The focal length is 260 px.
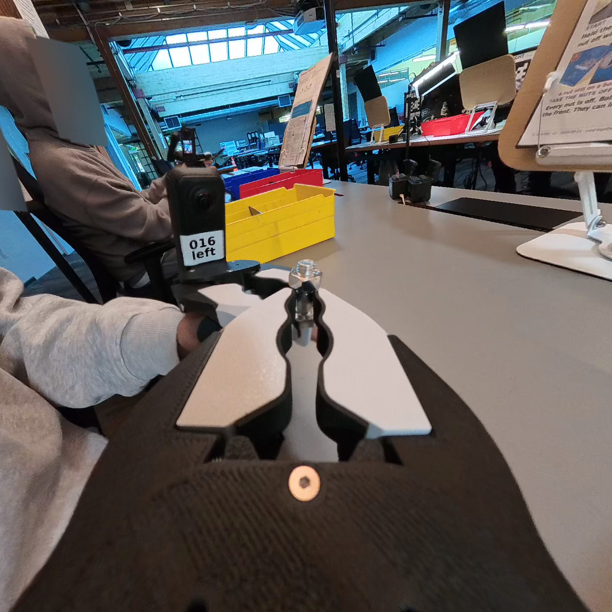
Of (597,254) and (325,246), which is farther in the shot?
(325,246)

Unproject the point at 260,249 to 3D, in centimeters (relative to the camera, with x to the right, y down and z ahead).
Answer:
(-9.3, -11.6, 52.6)

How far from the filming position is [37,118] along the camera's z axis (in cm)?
73.8

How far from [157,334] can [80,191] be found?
31.58 inches

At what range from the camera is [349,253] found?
51.4cm

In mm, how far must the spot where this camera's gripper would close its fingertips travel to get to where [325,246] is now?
441

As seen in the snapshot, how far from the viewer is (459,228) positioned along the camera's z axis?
1.675 feet

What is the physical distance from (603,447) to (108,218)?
1.118m

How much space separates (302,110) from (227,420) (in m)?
1.498

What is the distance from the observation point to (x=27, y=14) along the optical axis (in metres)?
1.254

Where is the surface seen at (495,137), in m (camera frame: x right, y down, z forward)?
(1.088, -0.967, 1.477)

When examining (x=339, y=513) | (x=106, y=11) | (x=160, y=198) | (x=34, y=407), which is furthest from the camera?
(x=106, y=11)

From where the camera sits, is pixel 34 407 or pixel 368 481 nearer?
pixel 368 481

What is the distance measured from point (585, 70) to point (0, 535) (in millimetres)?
649

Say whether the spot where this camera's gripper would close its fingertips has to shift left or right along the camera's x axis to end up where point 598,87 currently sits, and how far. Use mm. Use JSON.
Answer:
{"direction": "right", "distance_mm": 308}

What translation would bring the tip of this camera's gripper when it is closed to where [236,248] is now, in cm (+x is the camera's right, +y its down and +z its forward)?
(-13.5, -10.5, 35.5)

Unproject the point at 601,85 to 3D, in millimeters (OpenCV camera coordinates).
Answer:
(309, -230, 268)

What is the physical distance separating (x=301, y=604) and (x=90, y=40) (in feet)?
22.561

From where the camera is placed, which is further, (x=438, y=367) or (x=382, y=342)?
(x=438, y=367)

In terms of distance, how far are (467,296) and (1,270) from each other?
0.582 metres

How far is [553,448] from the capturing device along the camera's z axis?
0.588 feet

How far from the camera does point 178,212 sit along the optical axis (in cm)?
21.0

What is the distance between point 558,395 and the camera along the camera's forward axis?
20.9 cm

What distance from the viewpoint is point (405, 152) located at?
209.8 centimetres

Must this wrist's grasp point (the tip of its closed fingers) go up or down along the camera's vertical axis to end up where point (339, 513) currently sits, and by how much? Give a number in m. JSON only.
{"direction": "down", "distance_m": 0.045}

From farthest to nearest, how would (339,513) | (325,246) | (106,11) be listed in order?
(106,11)
(325,246)
(339,513)

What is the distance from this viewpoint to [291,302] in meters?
0.122
